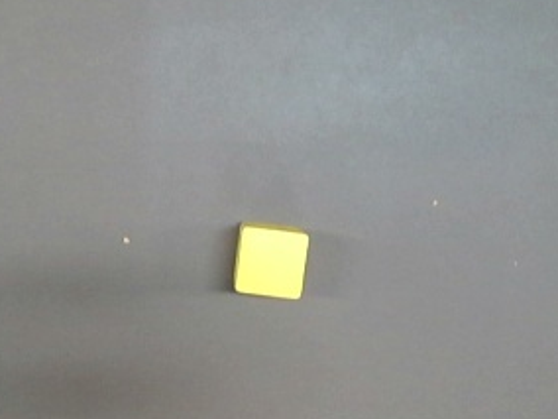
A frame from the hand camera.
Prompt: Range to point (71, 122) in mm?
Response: Estimated at 593 mm.

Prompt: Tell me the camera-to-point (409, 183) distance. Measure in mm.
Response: Its depth is about 616 mm.

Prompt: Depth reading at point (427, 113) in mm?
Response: Roughly 612 mm from the viewpoint.

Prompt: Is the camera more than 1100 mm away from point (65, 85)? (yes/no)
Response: No.

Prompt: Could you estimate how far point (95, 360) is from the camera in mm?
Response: 608 mm or so.

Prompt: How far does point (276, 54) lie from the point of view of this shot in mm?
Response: 601 mm from the camera.

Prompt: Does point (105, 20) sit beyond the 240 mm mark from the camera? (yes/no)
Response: Yes.

